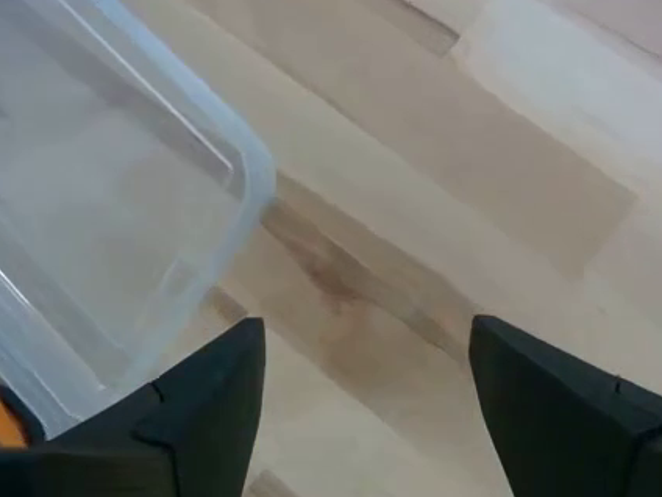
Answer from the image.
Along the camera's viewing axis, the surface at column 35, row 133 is 223 mm out.
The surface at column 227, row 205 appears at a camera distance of 212 mm.
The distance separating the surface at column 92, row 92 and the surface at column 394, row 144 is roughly 132 mm.
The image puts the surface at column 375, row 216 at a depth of 207 mm.
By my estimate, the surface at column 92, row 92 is 223 mm from the camera.
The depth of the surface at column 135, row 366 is 207 mm.
